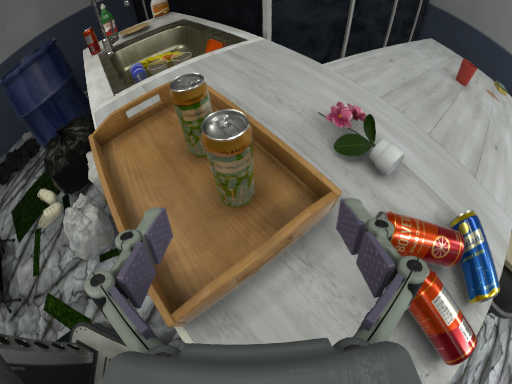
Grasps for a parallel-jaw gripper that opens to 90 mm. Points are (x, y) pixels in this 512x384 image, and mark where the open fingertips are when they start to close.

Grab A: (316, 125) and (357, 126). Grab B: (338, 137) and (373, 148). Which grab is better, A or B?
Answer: A

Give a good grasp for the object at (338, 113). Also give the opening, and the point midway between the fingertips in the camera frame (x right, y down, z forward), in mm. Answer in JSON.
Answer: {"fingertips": [[320, 119], [355, 130]], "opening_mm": 68, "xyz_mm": [149, -122, 388]}

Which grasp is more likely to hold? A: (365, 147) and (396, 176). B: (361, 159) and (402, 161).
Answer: A

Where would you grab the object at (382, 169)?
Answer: [[370, 142], [396, 180]]

